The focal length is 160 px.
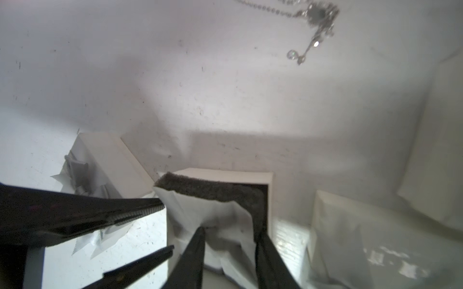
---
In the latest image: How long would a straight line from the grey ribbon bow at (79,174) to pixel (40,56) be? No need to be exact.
203 millimeters.
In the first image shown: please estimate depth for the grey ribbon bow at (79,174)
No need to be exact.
131 millimeters.
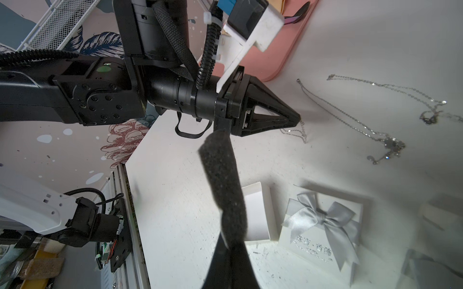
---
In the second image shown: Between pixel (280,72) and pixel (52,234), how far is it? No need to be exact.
579 millimeters.
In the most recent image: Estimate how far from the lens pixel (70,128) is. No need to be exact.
568 millimeters.
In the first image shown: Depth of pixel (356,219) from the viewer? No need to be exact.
86 millimeters.
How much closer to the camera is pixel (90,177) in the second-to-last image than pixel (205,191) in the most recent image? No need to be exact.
209 millimeters.
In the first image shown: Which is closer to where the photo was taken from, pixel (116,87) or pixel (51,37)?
Pixel (116,87).
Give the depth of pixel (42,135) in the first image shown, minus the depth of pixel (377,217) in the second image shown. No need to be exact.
44 millimeters.
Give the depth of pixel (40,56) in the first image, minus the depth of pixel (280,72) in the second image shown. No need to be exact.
-145 millimeters.
